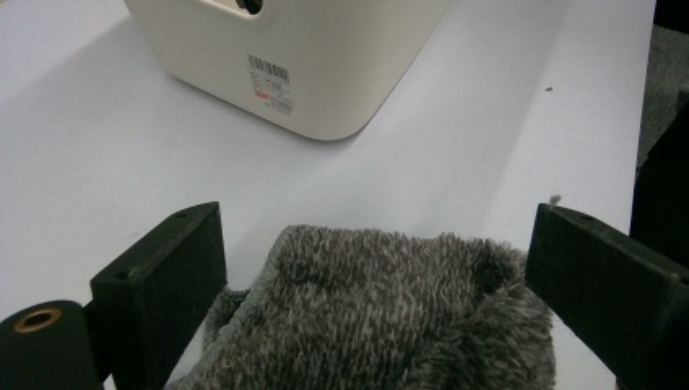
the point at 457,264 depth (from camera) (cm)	15
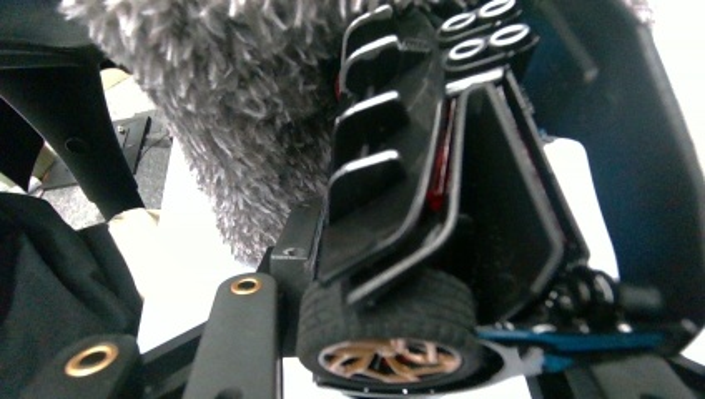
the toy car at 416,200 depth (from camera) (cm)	6
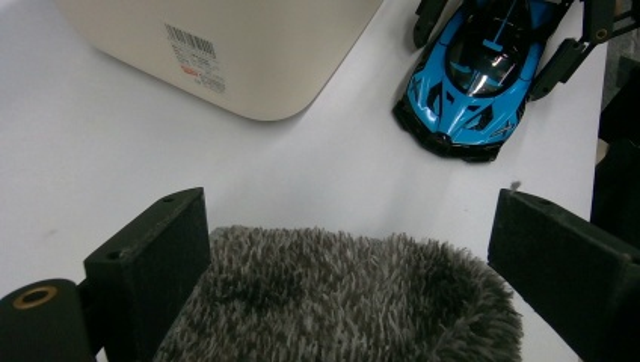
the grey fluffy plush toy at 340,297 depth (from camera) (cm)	11
